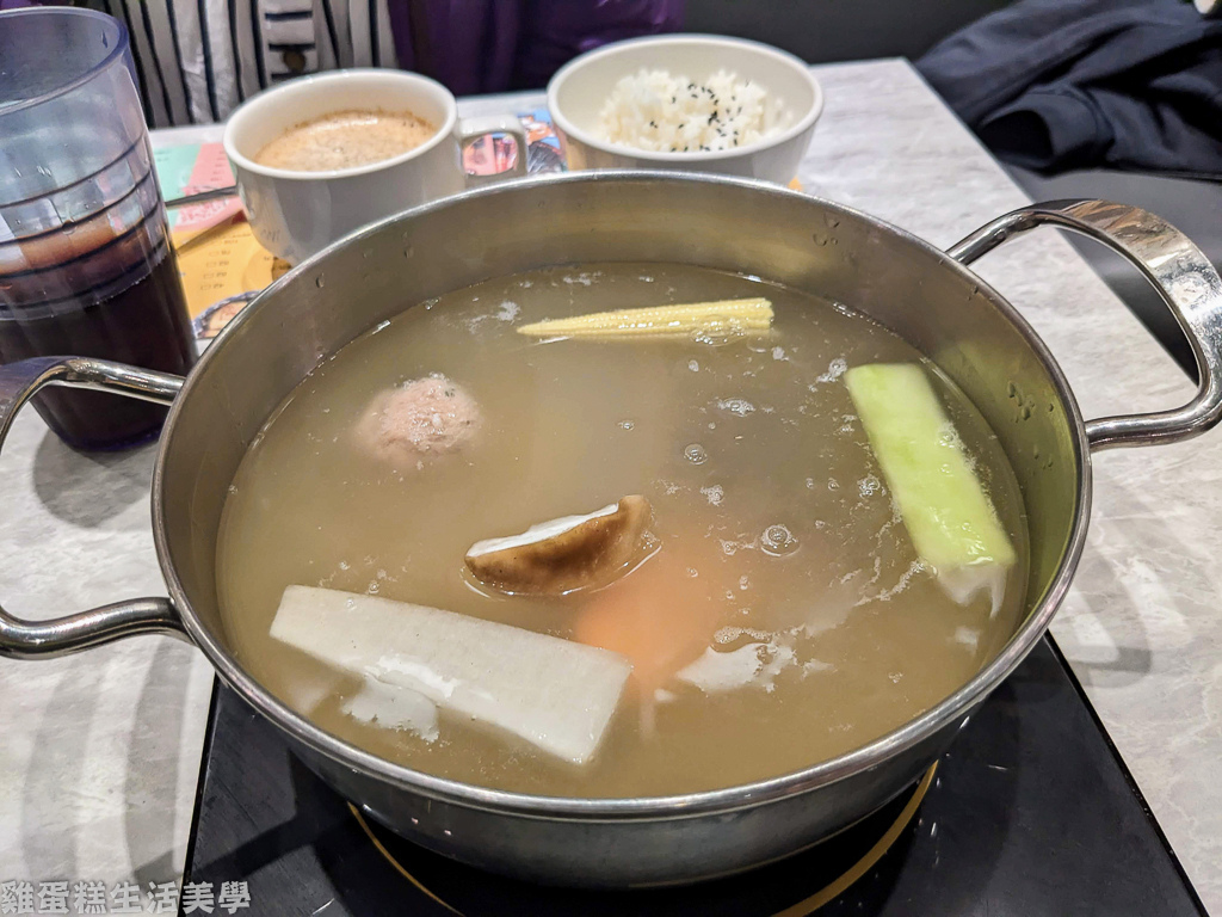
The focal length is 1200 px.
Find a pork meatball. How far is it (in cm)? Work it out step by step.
Location: (418, 420)
Endpoints: (357, 437), (477, 405)
Apparent size = √((477 - 357)² + (437 - 405)²) = 124 px
Actual size ≈ 3.9 cm
Depth = focal length · actual size / apparent size = 1200 · 3.9 / 124 = 37.7 cm
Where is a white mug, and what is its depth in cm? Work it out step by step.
Location: (351, 190)
Endpoints: (239, 185), (517, 118)
Apparent size = √((517 - 239)² + (185 - 118)²) = 286 px
Actual size ≈ 10.5 cm
Depth = focal length · actual size / apparent size = 1200 · 10.5 / 286 = 44.1 cm
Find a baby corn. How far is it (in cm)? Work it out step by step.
Location: (660, 319)
Endpoints: (518, 332), (770, 312)
Apparent size = √((770 - 518)² + (332 - 312)²) = 253 px
Actual size ≈ 8.5 cm
Depth = focal length · actual size / apparent size = 1200 · 8.5 / 253 = 40.3 cm
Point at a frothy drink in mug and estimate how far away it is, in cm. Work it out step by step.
Location: (345, 141)
Endpoints: (254, 158), (433, 125)
Apparent size = √((433 - 254)² + (158 - 125)²) = 182 px
Actual size ≈ 7.0 cm
Depth = focal length · actual size / apparent size = 1200 · 7.0 / 182 = 46.2 cm
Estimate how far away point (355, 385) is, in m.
0.386
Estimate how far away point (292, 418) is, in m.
0.375
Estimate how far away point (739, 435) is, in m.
0.370
